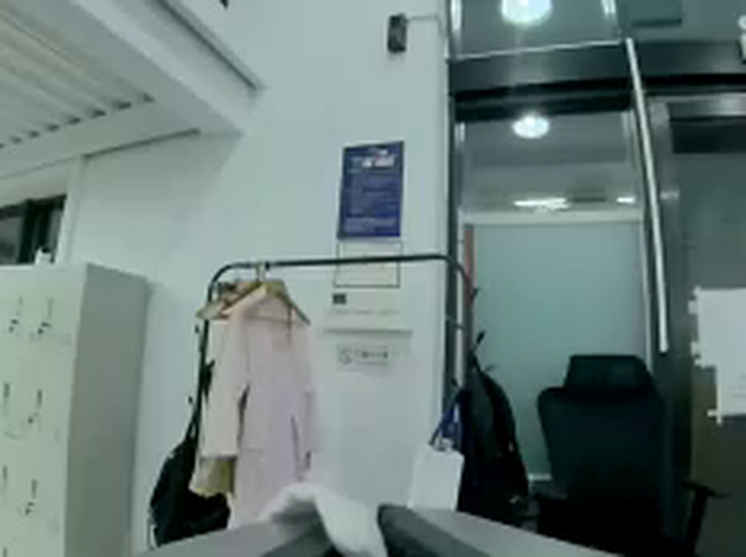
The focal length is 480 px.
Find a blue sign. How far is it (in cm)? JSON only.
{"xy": [369, 187], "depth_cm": 229.3}
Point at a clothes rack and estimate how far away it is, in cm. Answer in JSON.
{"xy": [350, 270], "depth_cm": 224.4}
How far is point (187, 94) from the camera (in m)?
2.221
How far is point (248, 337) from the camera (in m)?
1.740
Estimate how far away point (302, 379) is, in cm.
191.4
